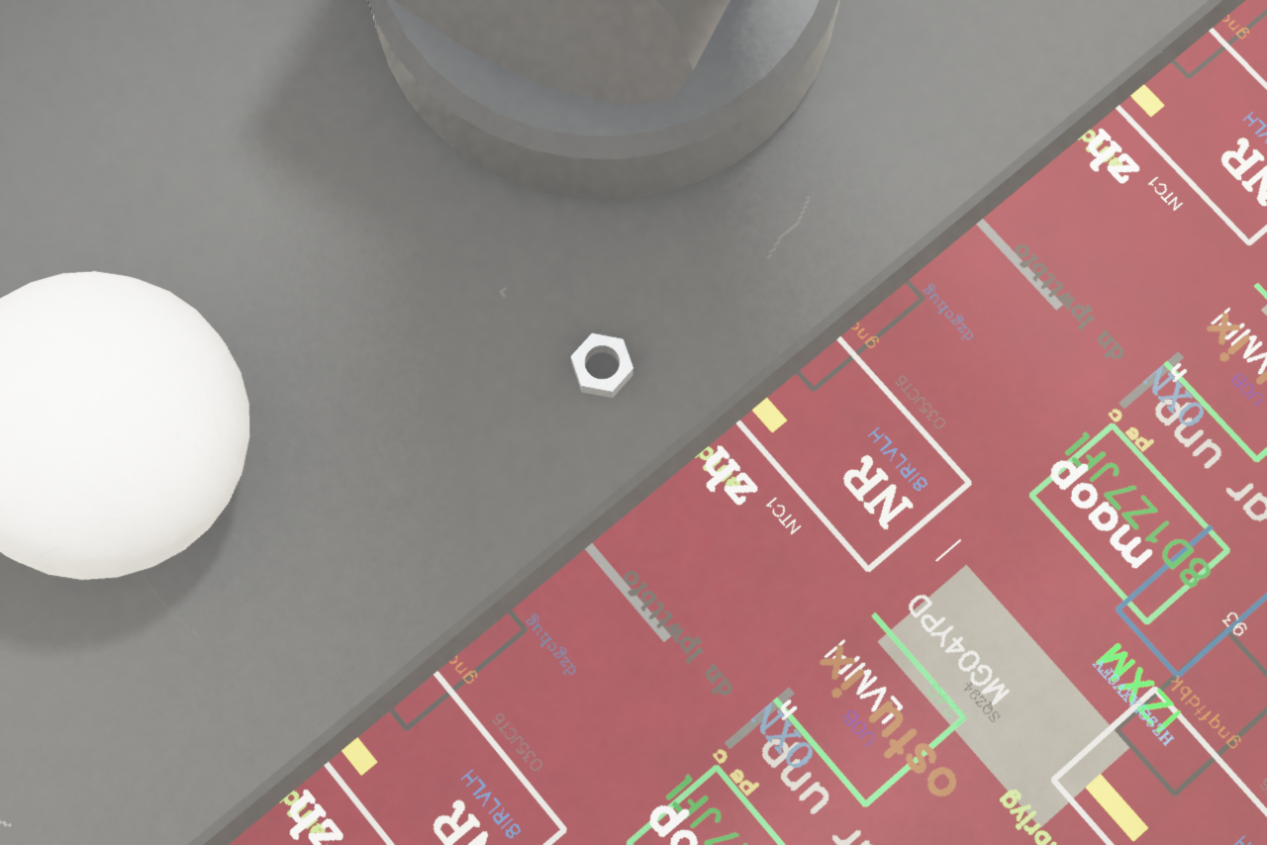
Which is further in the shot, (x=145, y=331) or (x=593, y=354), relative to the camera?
(x=593, y=354)

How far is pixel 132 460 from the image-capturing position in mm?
393

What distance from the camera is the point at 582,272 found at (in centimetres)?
46.5

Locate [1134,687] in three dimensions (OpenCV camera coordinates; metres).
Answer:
(0.350, 0.185, 1.350)

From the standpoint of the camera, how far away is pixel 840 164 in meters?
0.471

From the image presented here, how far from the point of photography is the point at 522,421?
1.498 feet

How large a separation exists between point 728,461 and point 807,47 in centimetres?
95.0

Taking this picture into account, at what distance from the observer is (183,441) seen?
0.399 m

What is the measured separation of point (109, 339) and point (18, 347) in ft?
0.060

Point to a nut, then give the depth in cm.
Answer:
(596, 347), 45.5 cm

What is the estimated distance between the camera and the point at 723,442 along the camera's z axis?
138.9cm

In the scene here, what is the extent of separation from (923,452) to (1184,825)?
31.3 centimetres

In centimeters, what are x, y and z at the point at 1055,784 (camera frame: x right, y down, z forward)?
(29.1, 25.0, 133.5)

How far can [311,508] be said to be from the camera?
1.481 ft

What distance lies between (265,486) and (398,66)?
0.337 feet

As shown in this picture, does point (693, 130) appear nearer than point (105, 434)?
No

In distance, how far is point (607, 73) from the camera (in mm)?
402
